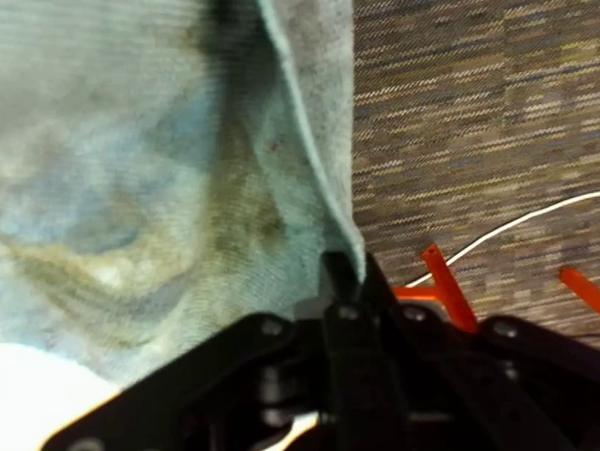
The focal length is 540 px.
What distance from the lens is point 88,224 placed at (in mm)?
176

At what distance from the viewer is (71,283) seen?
18.0cm

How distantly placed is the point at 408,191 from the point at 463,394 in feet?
4.224

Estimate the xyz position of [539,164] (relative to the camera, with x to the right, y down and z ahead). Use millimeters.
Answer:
(578, -148, 1365)

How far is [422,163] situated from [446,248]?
25.6cm

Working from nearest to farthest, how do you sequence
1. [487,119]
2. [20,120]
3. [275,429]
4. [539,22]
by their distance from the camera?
[275,429]
[20,120]
[539,22]
[487,119]

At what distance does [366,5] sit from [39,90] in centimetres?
109.1

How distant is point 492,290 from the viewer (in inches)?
60.03

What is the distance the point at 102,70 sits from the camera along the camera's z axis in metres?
0.158

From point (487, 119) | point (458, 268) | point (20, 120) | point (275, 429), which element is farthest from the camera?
point (458, 268)

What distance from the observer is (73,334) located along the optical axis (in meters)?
0.185

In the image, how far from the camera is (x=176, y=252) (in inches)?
7.34

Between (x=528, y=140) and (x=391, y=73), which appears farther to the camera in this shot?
(x=528, y=140)

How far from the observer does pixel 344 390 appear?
9.3 cm

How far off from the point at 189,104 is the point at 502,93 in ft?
4.041

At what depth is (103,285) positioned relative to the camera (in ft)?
0.601

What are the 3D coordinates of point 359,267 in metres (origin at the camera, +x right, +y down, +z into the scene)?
(0.017, 0.012, 0.155)

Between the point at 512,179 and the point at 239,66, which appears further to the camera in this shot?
the point at 512,179

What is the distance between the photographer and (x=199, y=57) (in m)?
0.165

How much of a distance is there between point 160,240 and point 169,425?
4.10 inches

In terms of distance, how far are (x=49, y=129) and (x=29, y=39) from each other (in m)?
0.027

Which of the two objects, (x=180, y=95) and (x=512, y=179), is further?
(x=512, y=179)

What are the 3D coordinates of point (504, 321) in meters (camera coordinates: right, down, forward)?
(0.046, 0.022, 0.126)
